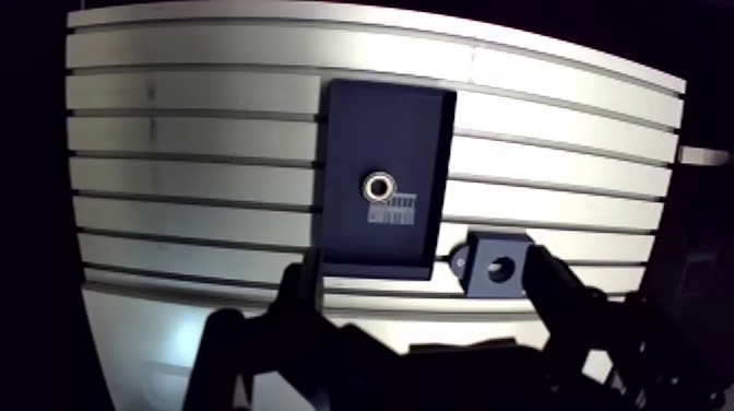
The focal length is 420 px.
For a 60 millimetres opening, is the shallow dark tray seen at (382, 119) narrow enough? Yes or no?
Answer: No.
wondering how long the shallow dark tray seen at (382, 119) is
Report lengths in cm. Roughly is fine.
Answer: 21 centimetres.
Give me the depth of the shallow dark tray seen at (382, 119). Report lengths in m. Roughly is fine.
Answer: 0.43 metres.
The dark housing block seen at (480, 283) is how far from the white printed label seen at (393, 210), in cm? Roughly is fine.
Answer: 14 centimetres.
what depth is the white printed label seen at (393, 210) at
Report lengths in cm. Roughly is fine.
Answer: 46 centimetres.
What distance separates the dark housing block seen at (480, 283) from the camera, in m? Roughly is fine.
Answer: 0.47 metres.
